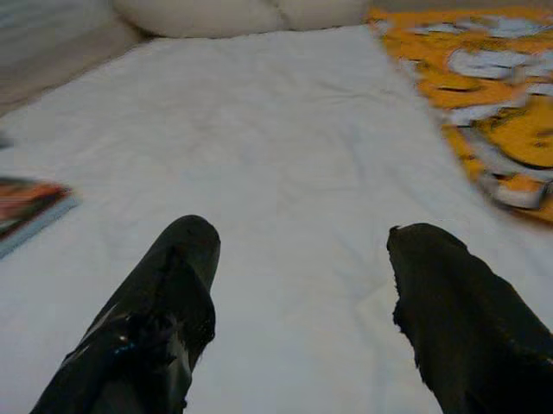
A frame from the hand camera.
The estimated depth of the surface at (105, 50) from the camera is 36.5 inches.
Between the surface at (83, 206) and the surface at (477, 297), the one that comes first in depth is the surface at (477, 297).
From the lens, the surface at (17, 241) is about 13.2 inches away.
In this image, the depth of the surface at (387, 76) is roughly 25.0 inches.
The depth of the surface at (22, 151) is 20.0 inches.
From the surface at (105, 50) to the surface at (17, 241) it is 30.3 inches.
